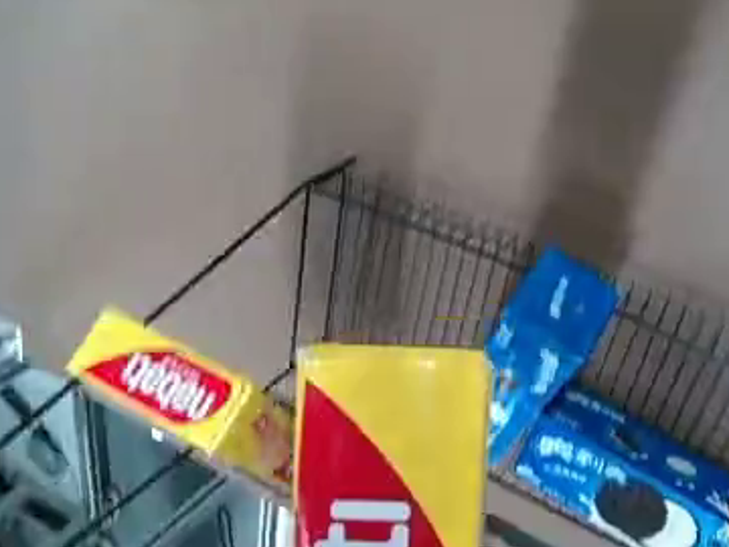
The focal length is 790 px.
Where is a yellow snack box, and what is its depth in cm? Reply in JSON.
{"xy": [140, 369], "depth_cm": 37.5}
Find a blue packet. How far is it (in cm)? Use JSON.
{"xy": [553, 319], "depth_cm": 45.3}
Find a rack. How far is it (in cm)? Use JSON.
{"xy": [397, 268], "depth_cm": 62.9}
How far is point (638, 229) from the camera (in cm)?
52.2
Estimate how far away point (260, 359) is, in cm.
75.4
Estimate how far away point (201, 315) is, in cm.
76.8
